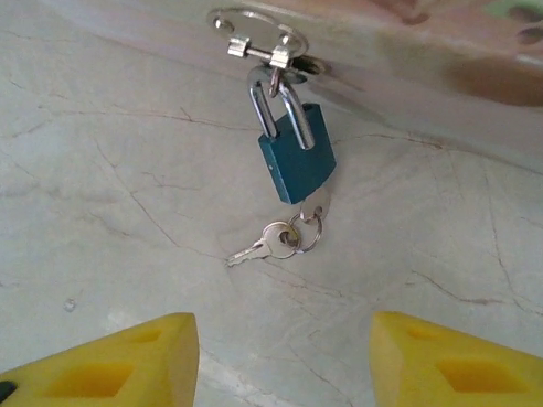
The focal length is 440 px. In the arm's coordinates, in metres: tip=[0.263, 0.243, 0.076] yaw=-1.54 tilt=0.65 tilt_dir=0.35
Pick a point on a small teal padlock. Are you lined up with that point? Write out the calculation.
Small teal padlock: at (297, 164)
Going straight down, the gripper lands at: (323, 295)
Error right in the picture ≈ -0.004 m
Error up in the picture ≈ 0.043 m
Picture right, in the arm's axes = (cos(yaw), sin(yaw)) = (cos(-1.54), sin(-1.54)) = (0.031, -1.000)
Picture up, in the arm's axes = (-sin(yaw), cos(yaw)) = (1.000, 0.031)
Move = error right × picture right + error up × picture up = -0.004 × (0.031, -1.000) + 0.043 × (1.000, 0.031) = (0.043, 0.005) m
Goal = tip + move = (0.263, 0.243) + (0.043, 0.005) = (0.306, 0.248) m
Distance to move = √(0.043² + 0.005²) = 0.043 m
Lined up (within 0.02 m)? 0.043 ≥ 0.02, so no
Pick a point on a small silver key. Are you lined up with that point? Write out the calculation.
Small silver key: at (259, 250)
Going straight down, the gripper lands at: (323, 295)
Error right in the picture ≈ -0.025 m
Error up in the picture ≈ 0.016 m
Picture right, in the arm's axes = (cos(yaw), sin(yaw)) = (cos(-1.54), sin(-1.54)) = (0.031, -1.000)
Picture up, in the arm's axes = (-sin(yaw), cos(yaw)) = (1.000, 0.031)
Move = error right × picture right + error up × picture up = -0.025 × (0.031, -1.000) + 0.016 × (1.000, 0.031) = (0.015, 0.025) m
Goal = tip + move = (0.263, 0.243) + (0.015, 0.025) = (0.278, 0.268) m
Distance to move = √(0.015² + 0.025²) = 0.029 m
Lined up (within 0.02 m)? 0.029 ≥ 0.02, so no
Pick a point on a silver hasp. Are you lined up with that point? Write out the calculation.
Silver hasp: at (259, 42)
Going straight down, the gripper lands at: (323, 295)
Error right in the picture ≈ -0.003 m
Error up in the picture ≈ 0.064 m
Picture right, in the arm's axes = (cos(yaw), sin(yaw)) = (cos(-1.54), sin(-1.54)) = (0.031, -1.000)
Picture up, in the arm's axes = (-sin(yaw), cos(yaw)) = (1.000, 0.031)
Move = error right × picture right + error up × picture up = -0.003 × (0.031, -1.000) + 0.064 × (1.000, 0.031) = (0.064, 0.005) m
Goal = tip + move = (0.263, 0.243) + (0.064, 0.005) = (0.327, 0.248) m
Distance to move = √(0.064² + 0.005²) = 0.064 m
Lined up (within 0.02 m)? 0.064 ≥ 0.02, so no
